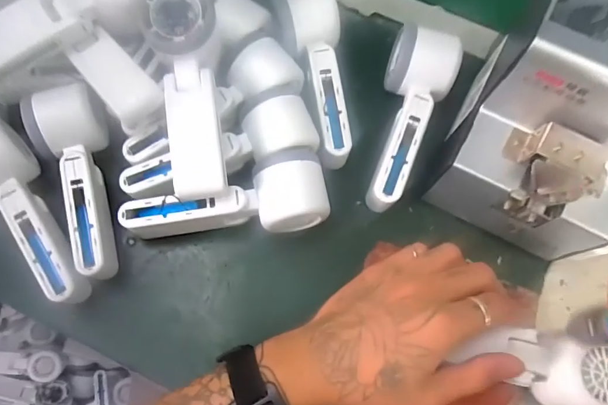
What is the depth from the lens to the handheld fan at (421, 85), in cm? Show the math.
Opposite edges: (435, 30), (375, 212)
Actual span parallel to the image plane ≈ 16.3 cm
Span in pixels = √((435 - 375)² + (212 - 30)²) = 192 px
Focal length ≈ 430 px
Depth = focal length · actual span / span in pixels = 430 · 16.3 / 192 = 36.5 cm
